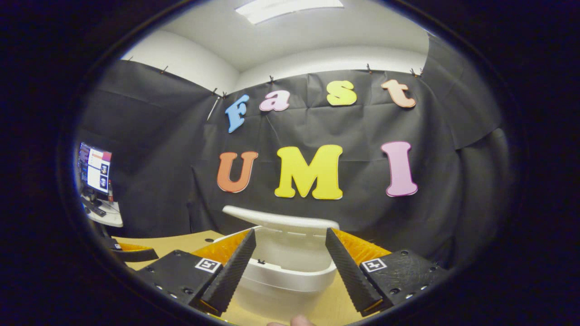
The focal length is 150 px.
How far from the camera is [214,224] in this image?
856mm

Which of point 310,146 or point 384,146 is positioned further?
point 310,146

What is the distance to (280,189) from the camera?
760 millimetres

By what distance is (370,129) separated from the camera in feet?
2.211

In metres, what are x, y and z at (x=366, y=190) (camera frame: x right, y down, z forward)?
(0.344, 0.117, 0.604)

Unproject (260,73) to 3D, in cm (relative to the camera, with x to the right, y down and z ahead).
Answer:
(-46.8, -159.1, 165.8)

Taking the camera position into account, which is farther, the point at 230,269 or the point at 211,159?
the point at 211,159

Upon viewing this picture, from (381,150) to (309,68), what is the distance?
1.444m

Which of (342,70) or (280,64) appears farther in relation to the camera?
(280,64)

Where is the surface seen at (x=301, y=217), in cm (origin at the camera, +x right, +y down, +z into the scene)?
(4.3, 28.1, 69.2)

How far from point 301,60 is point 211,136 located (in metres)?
1.595

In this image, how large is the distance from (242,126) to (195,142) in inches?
18.25

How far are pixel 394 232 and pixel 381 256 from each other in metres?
0.668

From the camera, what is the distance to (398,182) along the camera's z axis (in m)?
0.534

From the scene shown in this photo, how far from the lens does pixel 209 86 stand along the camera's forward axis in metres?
1.355

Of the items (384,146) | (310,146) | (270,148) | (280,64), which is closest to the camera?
(384,146)

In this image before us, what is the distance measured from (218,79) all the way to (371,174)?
2243 mm

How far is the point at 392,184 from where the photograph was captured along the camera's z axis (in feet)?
1.800

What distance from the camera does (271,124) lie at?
2.966ft

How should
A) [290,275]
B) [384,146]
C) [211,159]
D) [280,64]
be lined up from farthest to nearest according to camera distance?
[280,64]
[211,159]
[384,146]
[290,275]

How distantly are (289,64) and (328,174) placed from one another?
71.21 inches

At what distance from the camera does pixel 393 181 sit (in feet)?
1.796

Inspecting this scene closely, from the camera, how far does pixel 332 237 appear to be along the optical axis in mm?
126
